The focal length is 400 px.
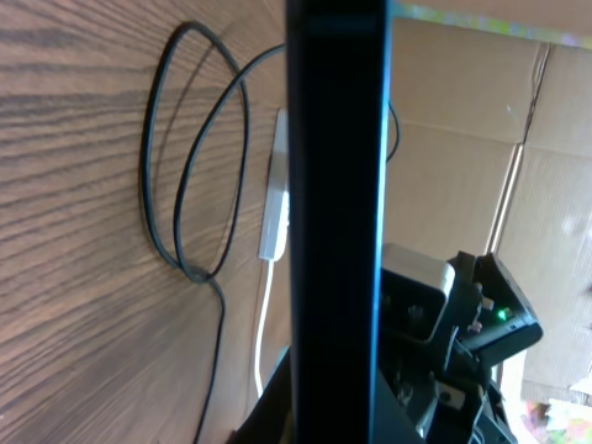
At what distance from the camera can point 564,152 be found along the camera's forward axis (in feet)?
2.686

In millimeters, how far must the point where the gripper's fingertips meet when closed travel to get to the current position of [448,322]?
131

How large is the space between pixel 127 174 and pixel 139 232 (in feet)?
0.134

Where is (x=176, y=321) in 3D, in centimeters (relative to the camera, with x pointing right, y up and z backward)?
(-9.6, -8.1, -33.7)

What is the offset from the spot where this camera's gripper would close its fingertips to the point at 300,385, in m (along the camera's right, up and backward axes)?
(-0.008, 0.010, 0.037)

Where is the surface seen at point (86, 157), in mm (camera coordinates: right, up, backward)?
(-98, 31, -199)

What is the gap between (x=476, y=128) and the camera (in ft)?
2.785

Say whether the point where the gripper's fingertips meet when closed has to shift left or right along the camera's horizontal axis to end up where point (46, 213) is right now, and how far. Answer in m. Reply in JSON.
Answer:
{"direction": "left", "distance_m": 0.115}

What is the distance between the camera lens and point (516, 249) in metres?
0.878

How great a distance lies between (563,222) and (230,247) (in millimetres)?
786

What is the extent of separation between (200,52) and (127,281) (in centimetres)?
16.3

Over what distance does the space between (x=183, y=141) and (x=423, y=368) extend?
217 mm

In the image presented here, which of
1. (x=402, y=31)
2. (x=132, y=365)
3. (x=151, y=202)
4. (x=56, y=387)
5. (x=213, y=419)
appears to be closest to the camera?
(x=56, y=387)

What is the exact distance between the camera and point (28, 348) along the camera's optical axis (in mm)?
188

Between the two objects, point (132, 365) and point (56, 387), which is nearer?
point (56, 387)

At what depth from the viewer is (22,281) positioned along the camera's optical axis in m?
0.177

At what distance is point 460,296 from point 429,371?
0.060 metres

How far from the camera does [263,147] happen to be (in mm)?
480

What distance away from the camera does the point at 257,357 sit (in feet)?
2.144

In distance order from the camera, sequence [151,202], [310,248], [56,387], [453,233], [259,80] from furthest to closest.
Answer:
[453,233]
[259,80]
[151,202]
[56,387]
[310,248]

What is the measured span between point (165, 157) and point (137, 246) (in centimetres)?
6.0

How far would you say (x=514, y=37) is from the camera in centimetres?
79.7

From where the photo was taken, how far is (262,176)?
1.635ft

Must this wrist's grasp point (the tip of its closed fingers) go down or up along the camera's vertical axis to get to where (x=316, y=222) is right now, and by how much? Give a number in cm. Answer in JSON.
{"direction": "up", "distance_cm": 3.4}

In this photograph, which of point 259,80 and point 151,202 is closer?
point 151,202

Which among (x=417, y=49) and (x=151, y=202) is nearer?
(x=151, y=202)

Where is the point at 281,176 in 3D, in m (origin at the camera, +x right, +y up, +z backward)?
(-0.017, 0.059, -0.529)
